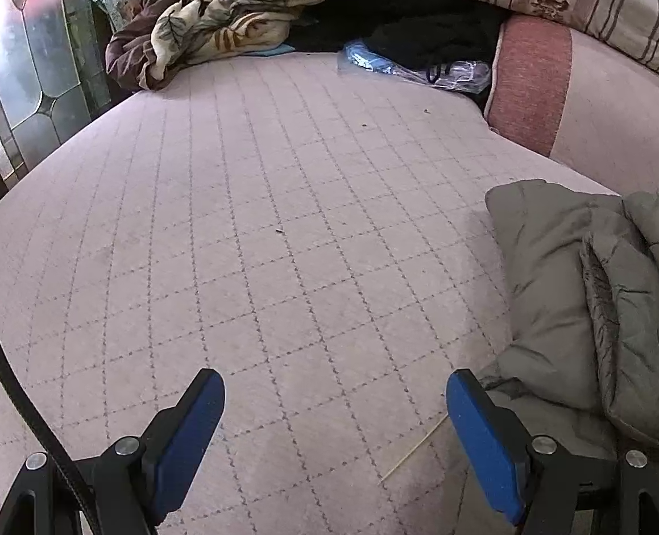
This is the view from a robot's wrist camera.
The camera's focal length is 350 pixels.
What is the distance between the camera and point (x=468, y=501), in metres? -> Roughly 0.114 metres.
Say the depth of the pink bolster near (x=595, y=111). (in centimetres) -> Roughly 36.0 centimetres.
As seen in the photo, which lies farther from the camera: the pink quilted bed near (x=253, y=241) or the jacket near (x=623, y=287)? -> The pink quilted bed.
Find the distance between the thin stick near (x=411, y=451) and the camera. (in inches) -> Roughly 6.4 inches.
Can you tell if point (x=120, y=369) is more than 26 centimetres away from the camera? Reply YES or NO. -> NO.
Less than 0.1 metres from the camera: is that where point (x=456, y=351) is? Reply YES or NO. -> NO.
